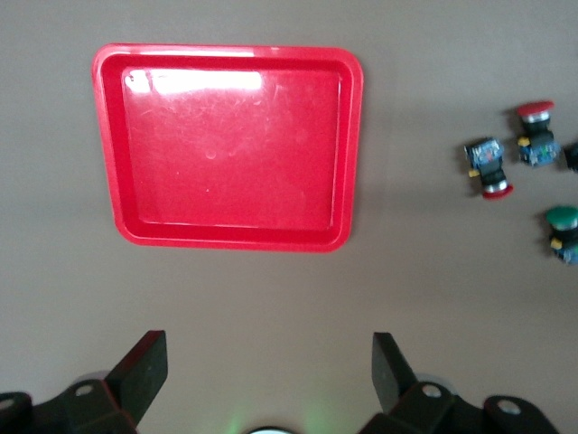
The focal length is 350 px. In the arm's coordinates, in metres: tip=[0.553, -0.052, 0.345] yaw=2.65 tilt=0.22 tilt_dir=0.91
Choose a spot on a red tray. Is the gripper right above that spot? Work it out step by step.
Red tray: pixel (229, 142)
Where the gripper would land: (293, 189)
Gap right in the image ≈ -0.085 m
Gap up in the image ≈ 0.068 m
Image right, in the arm's axes = (cos(yaw), sin(yaw)) = (cos(2.65), sin(2.65)) = (-0.882, 0.472)
Image up, in the arm's axes = (-sin(yaw), cos(yaw)) = (-0.472, -0.882)
Move = gap right × image right + gap up × image up = -0.085 × (-0.882, 0.472) + 0.068 × (-0.472, -0.882) = (0.043, -0.100) m
New position = tip + move = (0.553, -0.052) + (0.043, -0.100) = (0.596, -0.152) m
Length of the move = √(0.043² + (-0.100)²) = 0.109 m
Lined up (within 0.02 m)? 0.109 ≥ 0.02, so no
